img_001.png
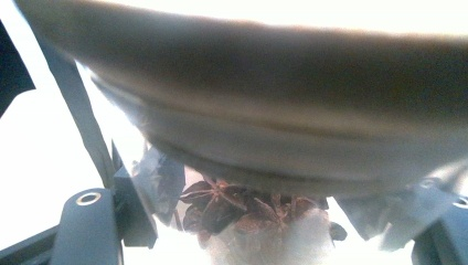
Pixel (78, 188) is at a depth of 23.4 centimetres.
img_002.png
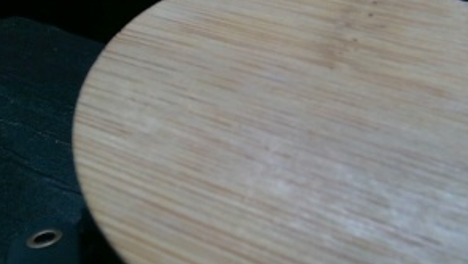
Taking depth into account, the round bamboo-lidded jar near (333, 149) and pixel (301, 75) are 2.1 centimetres apart.
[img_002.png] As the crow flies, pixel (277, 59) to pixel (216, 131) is 2.4 centimetres.
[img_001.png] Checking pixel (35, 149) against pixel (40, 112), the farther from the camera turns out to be pixel (40, 112).
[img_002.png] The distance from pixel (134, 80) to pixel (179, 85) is 1.1 centimetres.
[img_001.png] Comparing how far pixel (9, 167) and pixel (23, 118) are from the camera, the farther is pixel (23, 118).
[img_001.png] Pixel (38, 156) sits 27.2 centimetres from the camera.
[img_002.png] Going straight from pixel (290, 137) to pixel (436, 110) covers 3.1 centimetres.
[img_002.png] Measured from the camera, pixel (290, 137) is 6.7 centimetres away.
